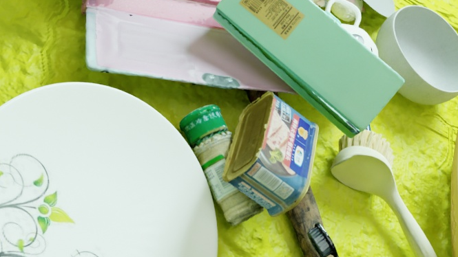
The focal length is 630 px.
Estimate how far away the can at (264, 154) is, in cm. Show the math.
Opposite edges: (302, 115), (244, 193)
Physical size ≈ 8.8 cm
Apparent size = √((302 − 244)² + (193 − 115)²) = 97 px
Distance = focal length × physical size ÷ apparent size = 630 × 8.8 ÷ 97 = 57.2 cm
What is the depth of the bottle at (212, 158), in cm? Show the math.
Opposite edges: (195, 109), (248, 219)
Physical size ≈ 11.3 cm
Apparent size = √((248 − 195)² + (219 − 109)²) = 122 px
Distance = focal length × physical size ÷ apparent size = 630 × 11.3 ÷ 122 = 58.4 cm
